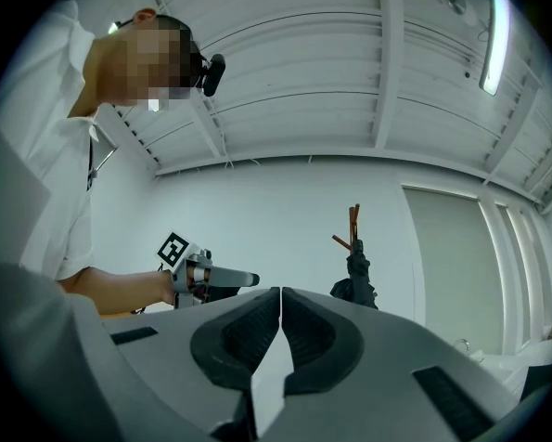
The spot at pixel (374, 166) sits 129.4 centimetres from the camera.
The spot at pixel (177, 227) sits 153.2 centimetres from the camera.
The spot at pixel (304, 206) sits 124.4 centimetres from the camera.
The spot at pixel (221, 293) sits 23.6 centimetres from the camera.
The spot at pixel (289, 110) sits 122.6 centimetres from the camera.
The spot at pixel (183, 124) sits 155.3 centimetres from the camera.
